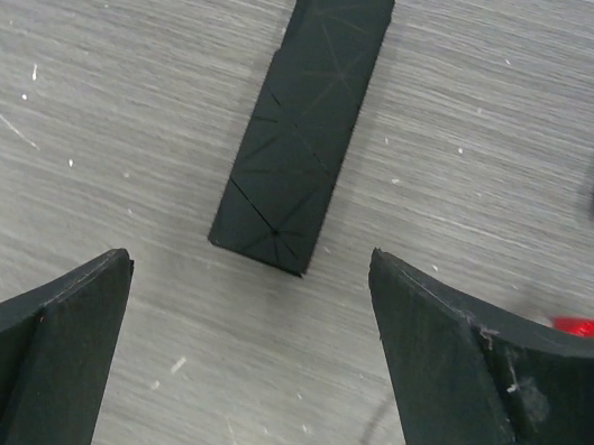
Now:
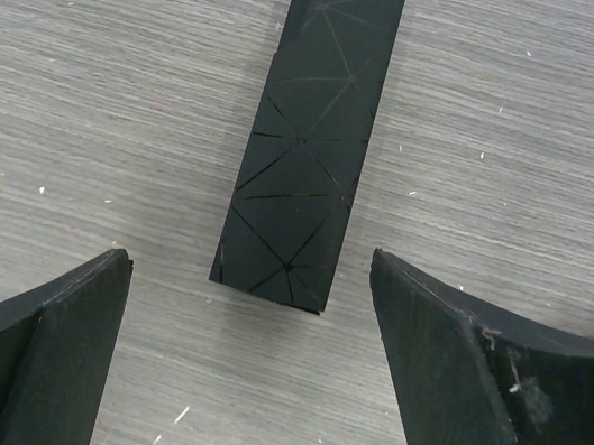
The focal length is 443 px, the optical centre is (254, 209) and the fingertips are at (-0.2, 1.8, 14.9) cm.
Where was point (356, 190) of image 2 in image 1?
[341, 171]
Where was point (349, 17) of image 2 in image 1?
[342, 22]
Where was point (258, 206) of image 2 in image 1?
[254, 179]
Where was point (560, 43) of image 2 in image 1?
[537, 53]
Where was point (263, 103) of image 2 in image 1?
[262, 93]
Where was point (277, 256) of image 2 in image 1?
[267, 223]
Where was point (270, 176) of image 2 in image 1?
[265, 154]
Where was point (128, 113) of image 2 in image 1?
[149, 101]
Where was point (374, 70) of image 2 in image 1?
[361, 69]
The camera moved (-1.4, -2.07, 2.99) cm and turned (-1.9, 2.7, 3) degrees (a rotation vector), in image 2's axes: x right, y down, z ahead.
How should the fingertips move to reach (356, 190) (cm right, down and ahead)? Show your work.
Match in image 1: (341, 171)
Lens distortion: small
Without the rotation = (341, 171) rotated by (1.9, -2.7, -3) degrees = (317, 153)
Parallax in x = 317 - 356 = -39 px
Pixels from centre = 317 - 254 = 63 px
Depth = (focal length * move right - pixels from centre * move ahead) / parallax = (443 * (-1.4) - 63 * 2.99) / (-39) = (-620.2 - 188.37) / (-39) = -808.57 / (-39) = 20.7 cm
Right of the camera = (x - centre x) * depth / focal length = (356 - 254) * 20.7 / 443 = 4.8 cm
Down from the camera = (y - centre y) * depth / focal length = (190 - 209) * 20.7 / 443 = -0.9 cm
From the fingertips = (right, down, depth) - fingertips = (4.8, -0.9, 20.7) - (-0.2, 1.8, 14.9) = (5.0, -2.7, 5.8) cm
Between the fingers? no
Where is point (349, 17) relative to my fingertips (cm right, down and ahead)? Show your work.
Match in image 1: (342, 22)
Lens distortion: small
Without the rotation = (342, 22) rotated by (1.9, -2.7, -3) degrees = (311, 2)
Parallax in x = 311 - 349 = -38 px
Pixels from centre = 311 - 254 = 57 px
Depth = (focal length * move right - pixels from centre * move ahead) / parallax = (443 * (-1.4) - 57 * 2.99) / (-38) = (-620.2 - 170.43) / (-38) = -790.63 / (-38) = 20.8 cm
Right of the camera = (x - centre x) * depth / focal length = (349 - 254) * 20.8 / 443 = 4.5 cm
Down from the camera = (y - centre y) * depth / focal length = (17 - 209) * 20.8 / 443 = -9.0 cm
From the fingertips = (right, down, depth) - fingertips = (4.5, -9.0, 20.8) - (-0.2, 1.8, 14.9) = (4.7, -10.8, 5.9) cm
Between the fingers? no
